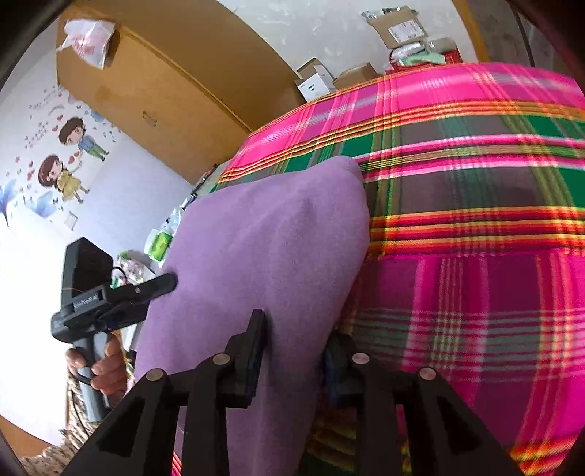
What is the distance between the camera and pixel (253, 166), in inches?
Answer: 13.0 in.
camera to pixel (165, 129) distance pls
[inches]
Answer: 35.2 in.
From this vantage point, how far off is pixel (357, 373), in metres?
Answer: 0.072 m.
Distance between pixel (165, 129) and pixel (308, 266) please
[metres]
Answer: 1.219 m.
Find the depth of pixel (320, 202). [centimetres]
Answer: 13.2 cm.
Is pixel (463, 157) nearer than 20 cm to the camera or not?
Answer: Yes.
